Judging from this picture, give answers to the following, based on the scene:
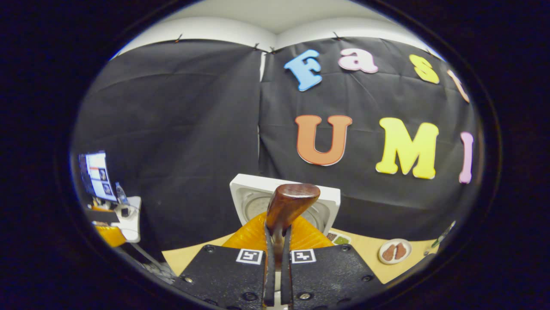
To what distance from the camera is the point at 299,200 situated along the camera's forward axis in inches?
3.18

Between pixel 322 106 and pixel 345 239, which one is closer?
pixel 345 239

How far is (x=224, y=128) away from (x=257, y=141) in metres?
0.277

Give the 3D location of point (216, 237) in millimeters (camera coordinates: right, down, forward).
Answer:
(-563, 862, 1024)

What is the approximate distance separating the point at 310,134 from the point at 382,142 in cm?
40.3

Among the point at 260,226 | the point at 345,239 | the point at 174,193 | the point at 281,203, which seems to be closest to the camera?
the point at 281,203

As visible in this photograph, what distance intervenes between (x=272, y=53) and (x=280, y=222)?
4.009 feet

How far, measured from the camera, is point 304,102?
761 mm

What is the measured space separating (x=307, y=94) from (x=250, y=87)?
1.283 feet

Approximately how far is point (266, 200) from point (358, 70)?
34.68 inches

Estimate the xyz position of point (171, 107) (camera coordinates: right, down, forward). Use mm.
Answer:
(-727, -393, 699)

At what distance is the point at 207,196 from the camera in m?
1.001

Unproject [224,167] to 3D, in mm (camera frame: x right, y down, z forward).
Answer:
(-366, 79, 948)

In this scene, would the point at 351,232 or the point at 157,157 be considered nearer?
the point at 351,232

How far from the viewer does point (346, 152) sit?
0.651 m

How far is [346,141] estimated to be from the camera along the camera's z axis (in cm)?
64.5

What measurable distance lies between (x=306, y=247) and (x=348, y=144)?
26.92 inches

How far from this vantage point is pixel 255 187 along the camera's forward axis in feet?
0.786

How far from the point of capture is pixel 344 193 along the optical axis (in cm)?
64.1

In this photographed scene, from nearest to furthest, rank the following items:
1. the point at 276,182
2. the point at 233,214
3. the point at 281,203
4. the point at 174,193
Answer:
1. the point at 281,203
2. the point at 276,182
3. the point at 174,193
4. the point at 233,214

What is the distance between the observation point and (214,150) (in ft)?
3.075

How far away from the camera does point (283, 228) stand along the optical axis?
100mm

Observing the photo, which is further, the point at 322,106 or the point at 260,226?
the point at 322,106
